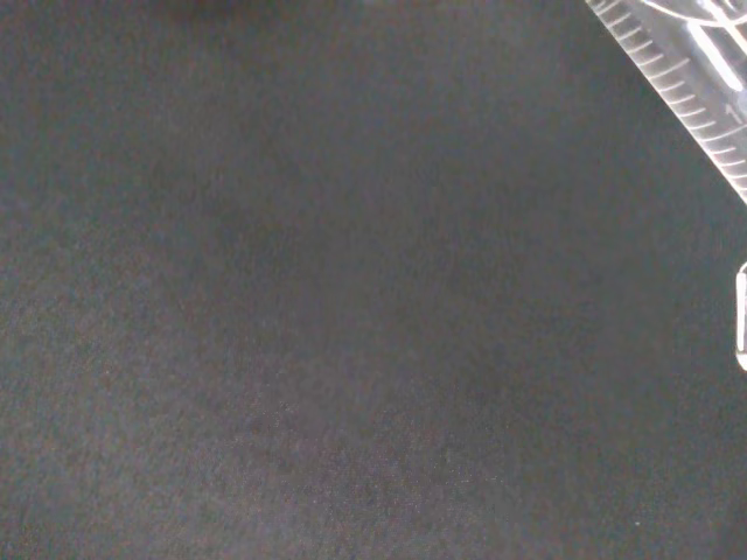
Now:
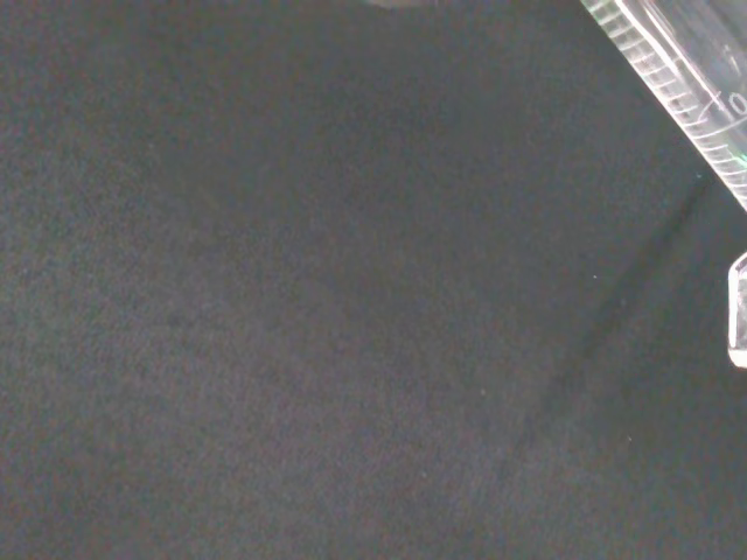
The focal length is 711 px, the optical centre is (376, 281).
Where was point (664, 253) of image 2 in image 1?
out of view
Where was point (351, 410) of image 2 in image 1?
[466, 542]
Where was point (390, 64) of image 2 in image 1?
[489, 136]
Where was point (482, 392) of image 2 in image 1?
[637, 524]
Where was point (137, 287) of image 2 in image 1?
[220, 388]
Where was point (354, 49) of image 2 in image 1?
[449, 124]
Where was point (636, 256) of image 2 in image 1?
out of view
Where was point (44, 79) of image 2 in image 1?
[140, 178]
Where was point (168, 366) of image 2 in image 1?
[250, 481]
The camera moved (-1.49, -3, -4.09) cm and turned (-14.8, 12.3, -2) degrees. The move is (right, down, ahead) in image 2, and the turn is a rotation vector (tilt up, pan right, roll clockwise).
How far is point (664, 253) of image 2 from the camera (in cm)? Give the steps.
In image 1: out of view, so can't triangulate
Depth by eye ≈ 30.1 cm
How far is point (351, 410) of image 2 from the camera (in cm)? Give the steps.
In image 1: (466, 542)
Lens distortion: small
Without the rotation = (466, 542) rotated by (14.8, -12.3, 2) degrees = (306, 347)
Parallax in y = 347 − 410 = -63 px
Pixels from centre = 347 − 281 = 66 px
Depth = (focal length × move down − pixels from centre × move ahead) / parallax = (711 × (-3) − 66 × (-4.09)) / (-63) = (-2133 − (-269.94)) / (-63) = -1863.06 / (-63) = 29.6 cm
